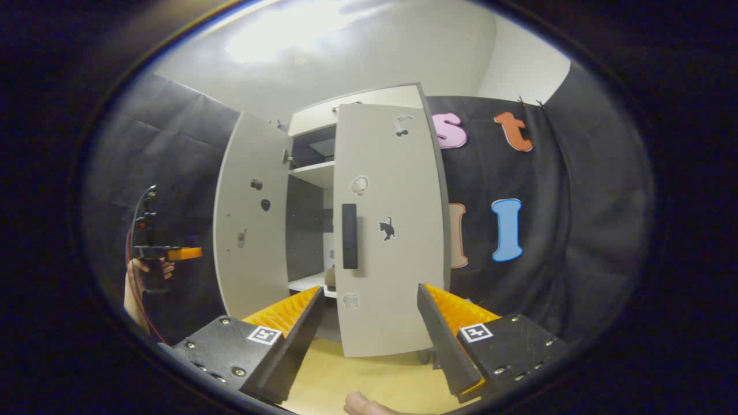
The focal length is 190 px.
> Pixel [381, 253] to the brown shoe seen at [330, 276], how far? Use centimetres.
About 24.1 centimetres, straight-line.
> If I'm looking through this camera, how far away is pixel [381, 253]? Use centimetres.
It's 38.0 centimetres away.
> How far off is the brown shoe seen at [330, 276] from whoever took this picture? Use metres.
The brown shoe seen at [330, 276] sits about 0.526 metres away.
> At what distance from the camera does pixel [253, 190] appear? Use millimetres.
Its depth is about 439 millimetres.
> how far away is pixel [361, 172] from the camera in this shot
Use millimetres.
Depth: 395 millimetres.
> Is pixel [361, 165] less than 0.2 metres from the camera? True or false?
False
